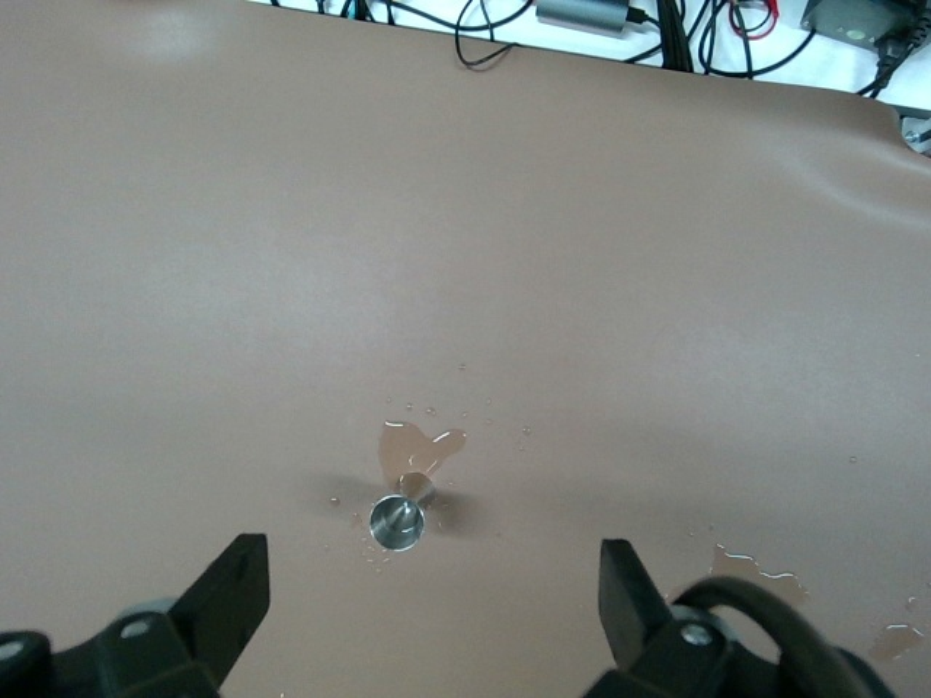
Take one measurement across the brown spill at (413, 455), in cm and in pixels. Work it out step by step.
True span ≈ 7.9 cm
Endpoints: (378, 455), (453, 455)
Apparent span = 453 − 378 = 75 px
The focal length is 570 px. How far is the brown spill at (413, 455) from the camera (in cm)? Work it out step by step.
Distance from the camera = focal length × true span ÷ apparent span = 570 × 7.9 ÷ 75 = 60.0 cm
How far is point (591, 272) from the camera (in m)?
0.596
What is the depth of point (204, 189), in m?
0.606
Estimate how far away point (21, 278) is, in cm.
61.0
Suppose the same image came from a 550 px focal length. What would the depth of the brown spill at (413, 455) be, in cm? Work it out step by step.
Distance from the camera = focal length × true span ÷ apparent span = 550 × 7.9 ÷ 75 = 57.9 cm
